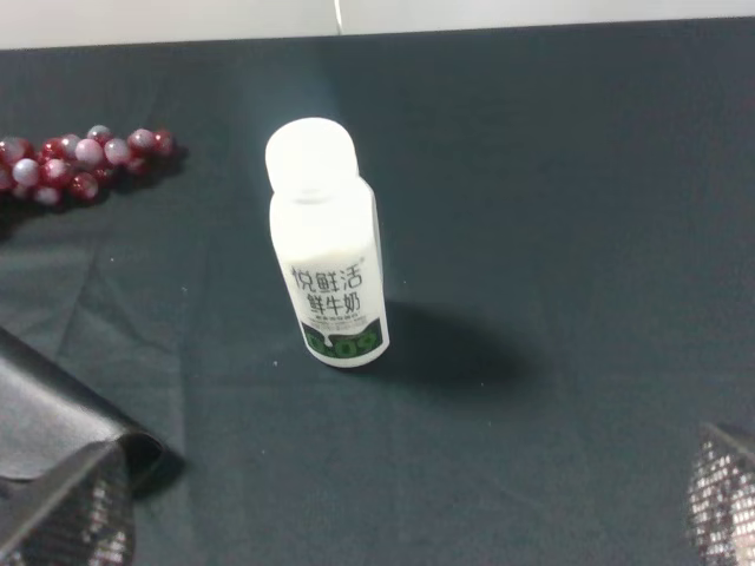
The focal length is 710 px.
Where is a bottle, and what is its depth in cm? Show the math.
Pixel: (323, 212)
Opposite edges: (275, 248), (379, 237)
Size in pixels = √((379 − 275)² + (248 − 237)²) = 105 px
Actual size ≈ 5.4 cm
Distance from the camera = focal length × actual size / size in pixels = 710 × 5.4 / 105 = 36.5 cm
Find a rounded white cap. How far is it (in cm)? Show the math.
Pixel: (310, 156)
Opposite edges: (268, 169), (353, 147)
Size in pixels = √((353 − 268)² + (169 − 147)²) = 88 px
Actual size ≈ 4.1 cm
Distance from the camera = focal length × actual size / size in pixels = 710 × 4.1 / 88 = 33.1 cm
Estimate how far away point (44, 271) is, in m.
0.495
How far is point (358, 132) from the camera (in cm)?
56.6
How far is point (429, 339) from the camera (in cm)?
43.5
